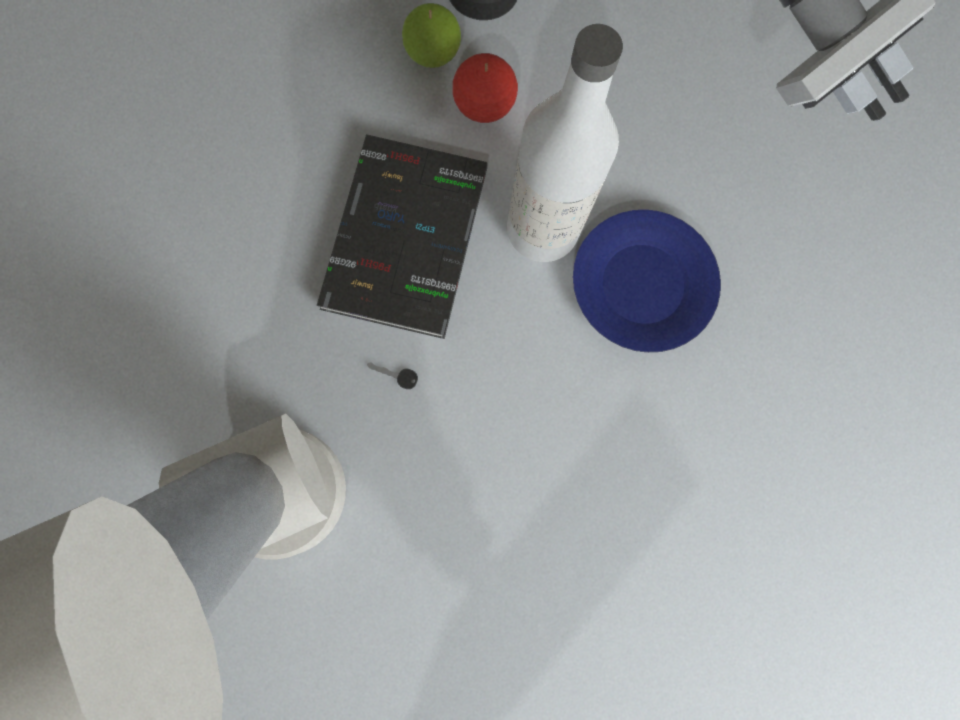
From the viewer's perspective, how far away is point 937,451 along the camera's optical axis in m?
0.695

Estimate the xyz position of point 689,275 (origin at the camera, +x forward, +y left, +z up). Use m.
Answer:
(0.716, -0.215, 0.087)

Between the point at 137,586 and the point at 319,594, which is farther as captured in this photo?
the point at 319,594

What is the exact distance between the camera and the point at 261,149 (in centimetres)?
73.7

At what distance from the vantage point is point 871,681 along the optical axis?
25.66 inches

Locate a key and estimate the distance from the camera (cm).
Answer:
[401, 376], 69.1 cm

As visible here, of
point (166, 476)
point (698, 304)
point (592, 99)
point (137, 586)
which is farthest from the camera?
point (698, 304)

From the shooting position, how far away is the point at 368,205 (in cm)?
71.1

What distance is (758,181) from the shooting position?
0.745 m

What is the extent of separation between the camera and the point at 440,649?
25.47 inches

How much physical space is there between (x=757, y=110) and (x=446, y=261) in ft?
1.258

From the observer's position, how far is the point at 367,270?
698 mm

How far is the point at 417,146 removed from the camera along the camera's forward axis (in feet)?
2.377

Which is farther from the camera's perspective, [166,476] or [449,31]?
[449,31]

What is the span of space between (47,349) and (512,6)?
60.5 centimetres

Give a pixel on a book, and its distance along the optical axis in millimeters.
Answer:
(403, 236), 705 millimeters

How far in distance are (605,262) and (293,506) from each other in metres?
0.393

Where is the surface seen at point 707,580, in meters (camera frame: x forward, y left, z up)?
(0.665, -0.217, -0.210)

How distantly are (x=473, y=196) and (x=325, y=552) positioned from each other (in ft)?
1.251
